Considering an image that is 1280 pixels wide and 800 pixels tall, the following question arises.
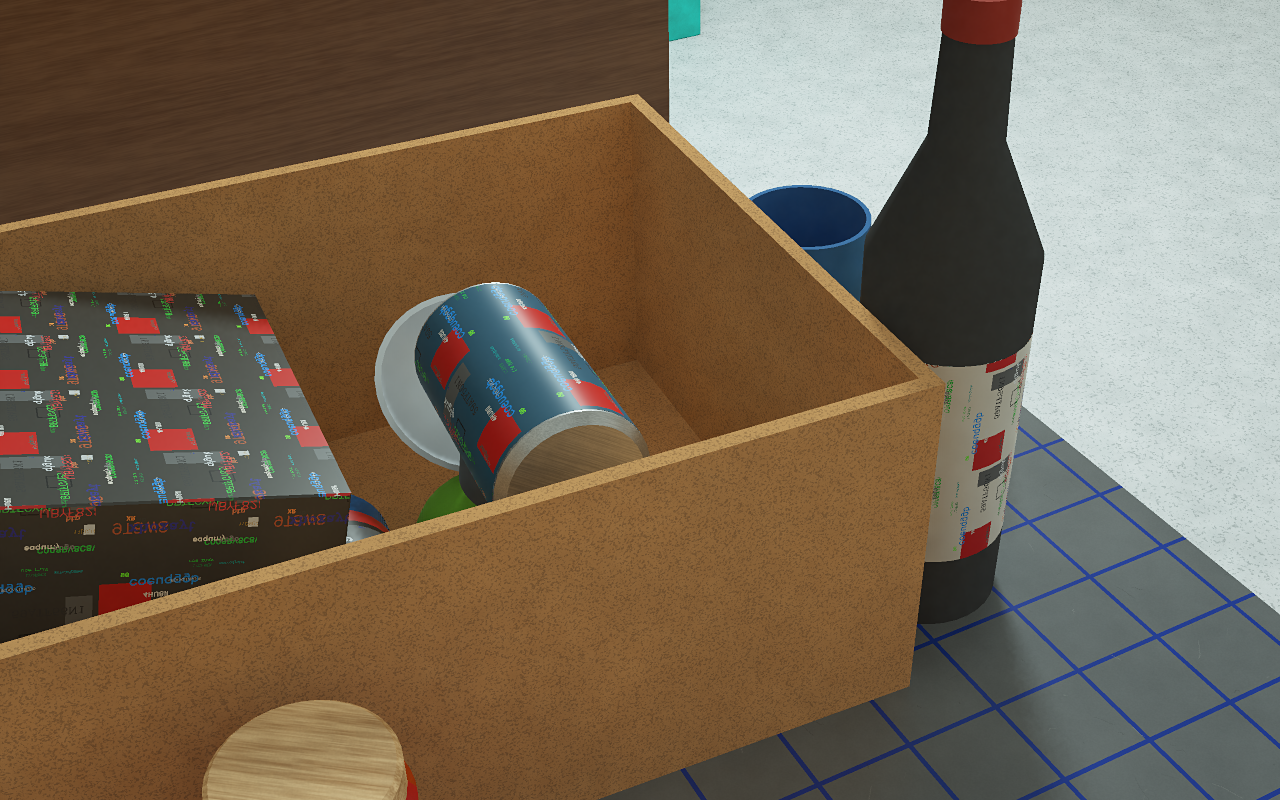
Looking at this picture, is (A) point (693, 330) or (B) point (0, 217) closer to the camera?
(A) point (693, 330)

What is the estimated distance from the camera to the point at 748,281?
2.397 feet

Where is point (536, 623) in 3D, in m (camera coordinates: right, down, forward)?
(-0.039, 0.085, 0.576)

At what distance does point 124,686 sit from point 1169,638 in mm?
472

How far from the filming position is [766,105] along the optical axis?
9.481 ft

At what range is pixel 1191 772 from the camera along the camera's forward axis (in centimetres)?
65.4

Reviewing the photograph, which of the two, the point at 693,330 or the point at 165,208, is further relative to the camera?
the point at 693,330

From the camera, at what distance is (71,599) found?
0.56 meters

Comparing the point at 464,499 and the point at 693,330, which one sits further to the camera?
the point at 693,330

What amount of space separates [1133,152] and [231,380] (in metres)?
2.34

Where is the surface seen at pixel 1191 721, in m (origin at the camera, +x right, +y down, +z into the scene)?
(0.245, 0.143, 0.677)

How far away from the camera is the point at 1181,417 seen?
6.781 feet

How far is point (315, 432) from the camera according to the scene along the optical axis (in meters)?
0.62

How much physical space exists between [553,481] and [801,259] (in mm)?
166

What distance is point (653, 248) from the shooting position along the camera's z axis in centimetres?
83.8

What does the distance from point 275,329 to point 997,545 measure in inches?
15.14

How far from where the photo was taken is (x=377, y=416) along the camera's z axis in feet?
2.81
